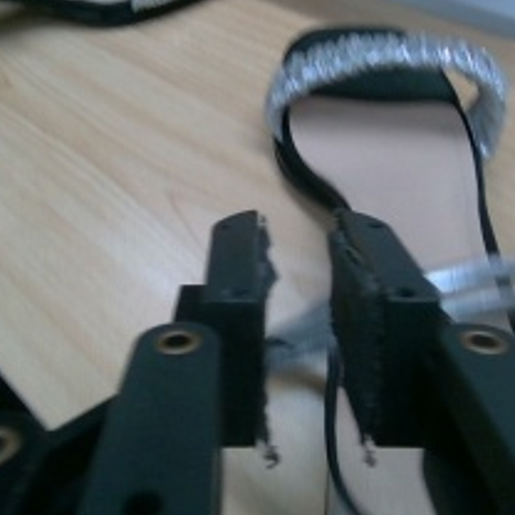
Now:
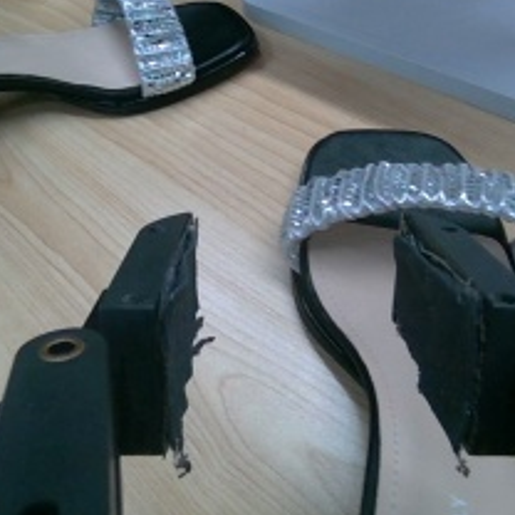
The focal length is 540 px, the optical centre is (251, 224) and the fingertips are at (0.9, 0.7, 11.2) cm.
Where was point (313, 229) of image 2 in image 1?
[295, 94]
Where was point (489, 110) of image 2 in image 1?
[447, 18]
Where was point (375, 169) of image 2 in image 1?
[346, 40]
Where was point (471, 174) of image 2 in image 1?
[430, 41]
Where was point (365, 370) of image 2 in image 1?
[342, 200]
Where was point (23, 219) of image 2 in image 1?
[23, 113]
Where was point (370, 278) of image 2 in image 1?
[346, 139]
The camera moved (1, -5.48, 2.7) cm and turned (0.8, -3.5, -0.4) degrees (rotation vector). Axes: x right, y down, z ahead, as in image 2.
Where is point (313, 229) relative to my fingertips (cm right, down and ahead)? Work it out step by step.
Same point in image 1: (295, 94)
Lens distortion: small
Without the rotation = (295, 94) rotated by (-0.8, 3.5, 0.4) degrees = (329, 102)
Parallax in y = 102 - 229 = -127 px
Pixels from centre = 102 - 224 = -122 px
Depth = (focal length · move down - pixels from centre · move ahead) / parallax = (540 · (-5.48) - (-122) · 2.7) / (-127) = (-2959.2 - (-329.4)) / (-127) = -2629.8 / (-127) = 20.7 cm
Right of the camera = (x - centre x) · depth / focal length = (313 - 251) · 20.7 / 540 = 2.4 cm
Down from the camera = (y - centre y) · depth / focal length = (229 - 224) · 20.7 / 540 = 0.2 cm
Offset = (right, down, depth) - fingertips = (2.4, 0.2, 20.7) - (0.9, 0.7, 11.2) = (1.5, -0.5, 9.5) cm
If I closed now, would that point be between the fingertips? no
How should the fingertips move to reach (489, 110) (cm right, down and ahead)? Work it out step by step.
Same point in image 1: (447, 18)
Lens distortion: small
Without the rotation = (447, 18) rotated by (-0.8, 3.5, 0.4) degrees = (486, 23)
Parallax in y = 23 - 110 = -87 px
Pixels from centre = 23 - 224 = -201 px
Depth = (focal length · move down - pixels from centre · move ahead) / parallax = (540 · (-5.48) - (-201) · 2.7) / (-87) = (-2959.2 - (-542.7)) / (-87) = -2416.5 / (-87) = 27.8 cm
Right of the camera = (x - centre x) · depth / focal length = (489 - 251) · 27.8 / 540 = 12.3 cm
Down from the camera = (y - centre y) · depth / focal length = (110 - 224) · 27.8 / 540 = -5.9 cm
Offset = (right, down, depth) - fingertips = (12.3, -5.9, 27.8) - (0.9, 0.7, 11.2) = (11.4, -6.6, 16.6) cm
If I closed now, would that point be between the fingertips? no
